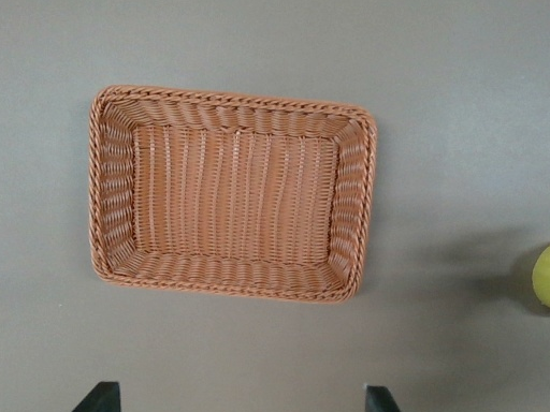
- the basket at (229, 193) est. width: 24.1 centimeters
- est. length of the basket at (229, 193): 34.1 centimeters
